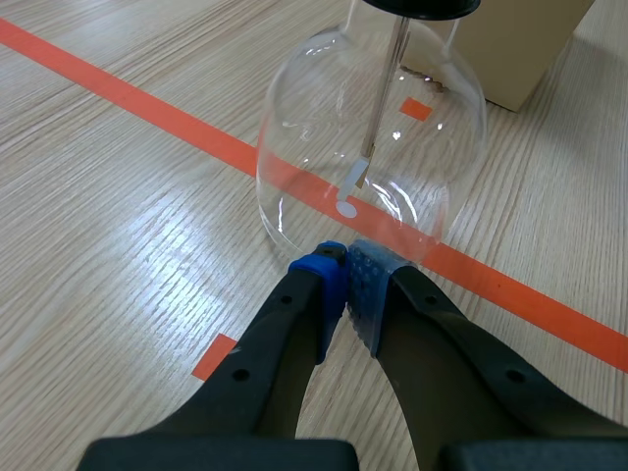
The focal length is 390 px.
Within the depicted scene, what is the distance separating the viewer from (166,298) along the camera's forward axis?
0.562 ft

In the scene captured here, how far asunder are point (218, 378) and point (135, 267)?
0.422 ft

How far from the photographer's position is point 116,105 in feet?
0.774

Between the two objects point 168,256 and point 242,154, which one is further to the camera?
point 242,154

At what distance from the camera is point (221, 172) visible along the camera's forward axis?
216 mm

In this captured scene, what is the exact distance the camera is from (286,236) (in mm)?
195

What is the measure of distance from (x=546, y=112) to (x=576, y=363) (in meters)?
0.200

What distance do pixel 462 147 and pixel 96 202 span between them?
222mm

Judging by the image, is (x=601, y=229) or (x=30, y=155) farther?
(x=601, y=229)

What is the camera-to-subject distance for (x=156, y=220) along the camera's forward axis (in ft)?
0.634

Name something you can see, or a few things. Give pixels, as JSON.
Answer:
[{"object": "stopper", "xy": [422, 6]}, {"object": "flask", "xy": [371, 128]}]

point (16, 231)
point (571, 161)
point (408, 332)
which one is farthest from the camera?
point (571, 161)

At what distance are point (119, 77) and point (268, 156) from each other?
12.1 centimetres

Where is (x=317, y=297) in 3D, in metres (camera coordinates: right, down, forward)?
(0.000, 0.014, 0.101)

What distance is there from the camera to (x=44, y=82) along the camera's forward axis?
23.9 centimetres

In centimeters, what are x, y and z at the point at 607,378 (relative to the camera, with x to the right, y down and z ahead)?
(13.3, 6.2, 17.5)

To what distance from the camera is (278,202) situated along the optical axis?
0.207 m

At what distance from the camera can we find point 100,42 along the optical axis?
10.63 inches
